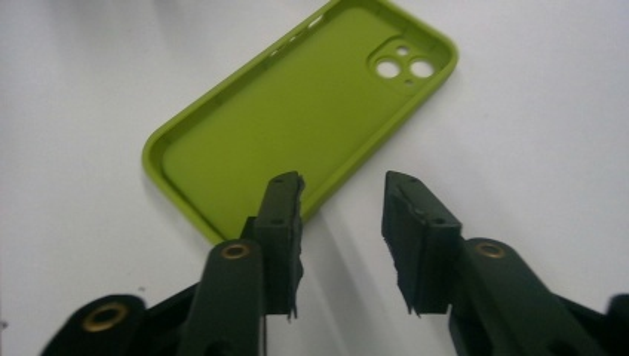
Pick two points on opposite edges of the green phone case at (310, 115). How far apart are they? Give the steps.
Real size ≈ 15.9 cm
Opposite edges: (182, 210), (429, 27)
Apparent size = √((429 - 182)² + (210 - 27)²) = 307 px
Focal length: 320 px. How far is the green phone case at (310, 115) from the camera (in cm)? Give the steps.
Distance from the camera = focal length × real size / apparent size = 320 × 15.9 / 307 = 16.6 cm
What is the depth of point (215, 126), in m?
0.160
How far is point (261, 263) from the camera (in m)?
0.066
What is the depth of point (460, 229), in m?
0.071
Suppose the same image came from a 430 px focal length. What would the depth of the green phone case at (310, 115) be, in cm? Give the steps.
Distance from the camera = focal length × real size / apparent size = 430 × 15.9 / 307 = 22.3 cm
